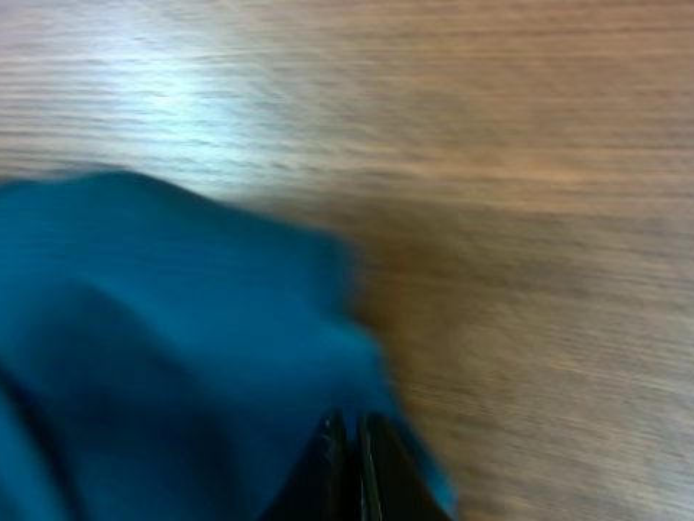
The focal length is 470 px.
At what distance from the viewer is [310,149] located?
0.125 meters

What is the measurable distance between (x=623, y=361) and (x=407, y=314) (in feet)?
0.175

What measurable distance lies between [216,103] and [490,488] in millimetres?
129

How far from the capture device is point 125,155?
0.471ft

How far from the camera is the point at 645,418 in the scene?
0.110m

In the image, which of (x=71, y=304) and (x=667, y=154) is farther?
(x=71, y=304)

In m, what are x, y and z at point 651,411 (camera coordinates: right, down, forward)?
(0.073, 0.036, 0.109)

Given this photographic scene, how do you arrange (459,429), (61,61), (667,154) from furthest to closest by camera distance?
(61,61) → (459,429) → (667,154)

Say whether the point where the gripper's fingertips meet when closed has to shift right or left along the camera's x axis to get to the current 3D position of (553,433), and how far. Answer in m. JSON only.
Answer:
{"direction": "right", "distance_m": 0.050}

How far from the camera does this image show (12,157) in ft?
0.515

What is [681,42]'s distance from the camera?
9.7 cm

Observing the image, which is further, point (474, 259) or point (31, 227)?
point (31, 227)

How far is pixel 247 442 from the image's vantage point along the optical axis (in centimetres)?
14.6

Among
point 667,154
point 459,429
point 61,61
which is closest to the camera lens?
point 667,154

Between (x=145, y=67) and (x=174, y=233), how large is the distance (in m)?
0.049

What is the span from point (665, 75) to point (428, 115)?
0.052 meters

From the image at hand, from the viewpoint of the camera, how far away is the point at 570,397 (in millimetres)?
114

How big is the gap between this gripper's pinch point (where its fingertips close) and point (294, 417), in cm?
4.9

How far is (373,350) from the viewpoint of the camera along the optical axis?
127mm

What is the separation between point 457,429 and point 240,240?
3.10 inches

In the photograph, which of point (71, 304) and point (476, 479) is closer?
point (476, 479)

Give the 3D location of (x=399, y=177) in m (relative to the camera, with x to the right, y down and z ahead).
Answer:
(0.014, -0.021, 0.119)

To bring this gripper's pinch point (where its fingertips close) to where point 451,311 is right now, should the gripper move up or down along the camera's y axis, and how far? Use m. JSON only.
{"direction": "up", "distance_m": 0.021}

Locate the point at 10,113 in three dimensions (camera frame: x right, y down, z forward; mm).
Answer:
(-109, -48, 154)

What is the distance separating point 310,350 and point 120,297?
0.065 metres

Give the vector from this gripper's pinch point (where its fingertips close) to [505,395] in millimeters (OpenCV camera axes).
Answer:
(38, 0, 25)

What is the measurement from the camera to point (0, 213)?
16.1 cm
